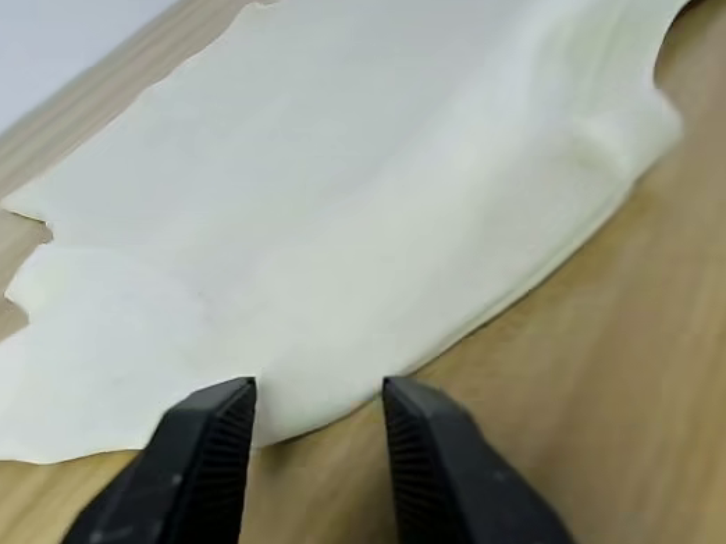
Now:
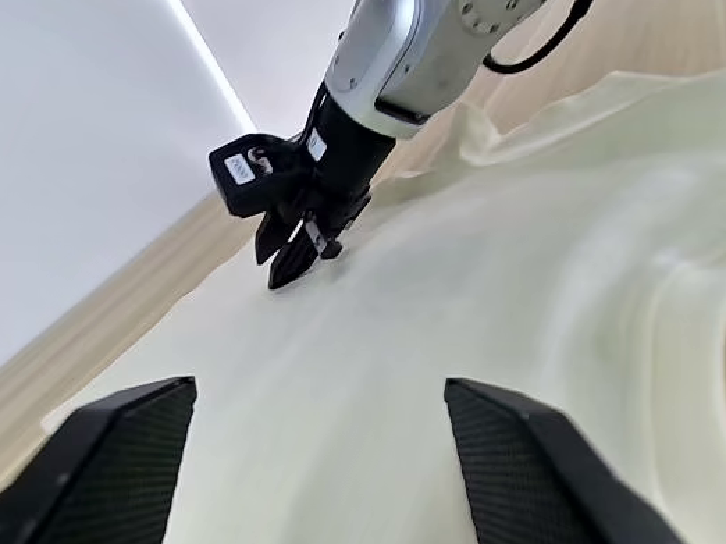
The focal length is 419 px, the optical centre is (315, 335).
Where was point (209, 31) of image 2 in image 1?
out of view
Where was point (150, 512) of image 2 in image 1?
on the gripper
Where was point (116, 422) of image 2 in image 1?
on the gripper
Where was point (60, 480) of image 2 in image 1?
on the gripper
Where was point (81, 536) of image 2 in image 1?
on the gripper
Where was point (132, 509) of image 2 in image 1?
on the gripper
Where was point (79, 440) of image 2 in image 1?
on the gripper
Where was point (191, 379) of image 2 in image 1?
on the gripper
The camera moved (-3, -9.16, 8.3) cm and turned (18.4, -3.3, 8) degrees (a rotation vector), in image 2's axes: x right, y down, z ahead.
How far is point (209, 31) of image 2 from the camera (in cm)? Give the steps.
Same point in image 1: out of view, so can't triangulate
Depth by eye ≈ 81.9 cm
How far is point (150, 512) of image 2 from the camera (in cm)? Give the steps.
Same point in image 1: it moves with the camera, so can't triangulate
Depth by eye ≈ 7.9 cm
